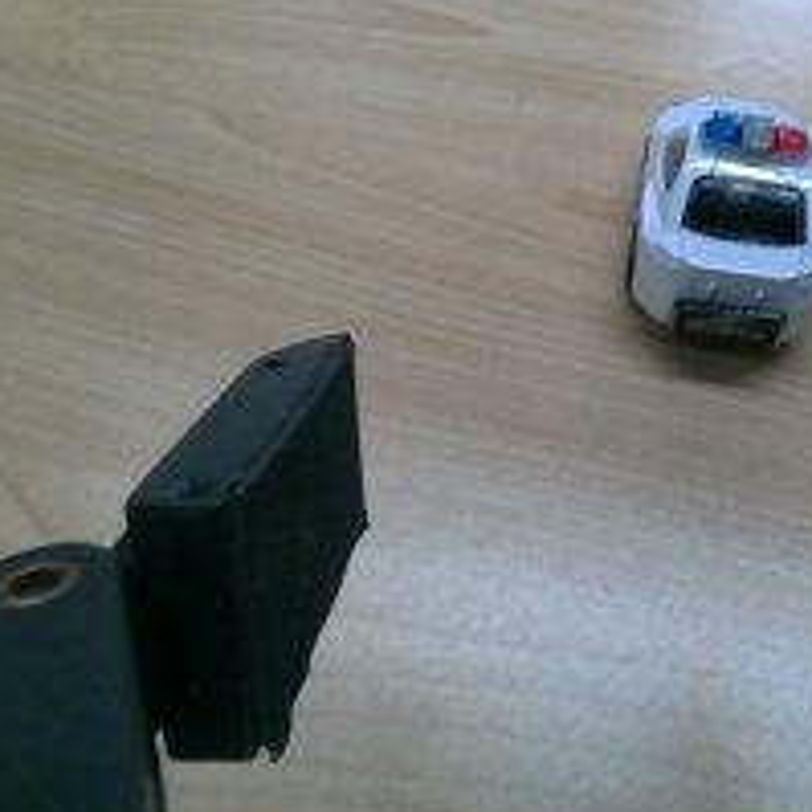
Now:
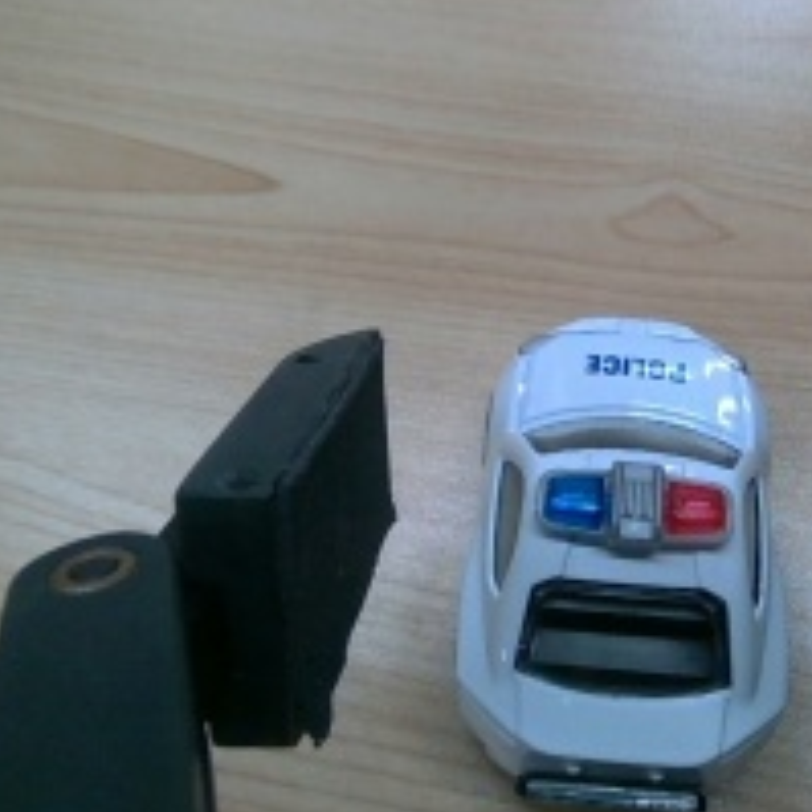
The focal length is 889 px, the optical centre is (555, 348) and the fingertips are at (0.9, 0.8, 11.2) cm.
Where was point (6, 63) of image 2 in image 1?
out of view
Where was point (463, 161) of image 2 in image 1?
[614, 30]
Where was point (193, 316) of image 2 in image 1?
[436, 100]
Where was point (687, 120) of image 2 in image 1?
[763, 18]
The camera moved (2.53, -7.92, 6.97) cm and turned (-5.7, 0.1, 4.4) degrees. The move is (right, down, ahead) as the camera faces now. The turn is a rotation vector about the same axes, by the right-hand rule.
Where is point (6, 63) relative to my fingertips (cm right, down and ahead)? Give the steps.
Same point in image 1: out of view, so can't triangulate
Depth by eye ≈ 18.1 cm
Right of the camera ≈ -11.3 cm
Down from the camera ≈ -5.9 cm
From the fingertips = (right, down, depth) - fingertips = (-11.3, -5.9, 18.1) - (0.9, 0.8, 11.2) = (-12.2, -6.7, 6.9) cm
Between the fingers? no
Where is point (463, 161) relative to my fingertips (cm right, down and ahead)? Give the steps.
Same point in image 1: (614, 30)
Lens distortion: small
Without the rotation = (614, 30) rotated by (5.7, -0.1, -4.4) degrees = (586, -77)
Shift in y = -77 - 161 = -238 px
Pixels from centre = -77 - 348 = -425 px
Depth = (focal length × move down - pixels from centre × move ahead) / shift = (889 × (-7.92) - (-425) × 6.97) / (-238) = (-7040.88 - (-2962.25)) / (-238) = -4078.63 / (-238) = 17.1 cm
Right of the camera = (x - centre x) × depth / focal length = (463 - 555) × 17.1 / 889 = -1.8 cm
Down from the camera = (y - centre y) × depth / focal length = (161 - 348) × 17.1 / 889 = -3.6 cm
From the fingertips = (right, down, depth) - fingertips = (-1.8, -3.6, 17.1) - (0.9, 0.8, 11.2) = (-2.7, -4.4, 5.9) cm
Between the fingers? no
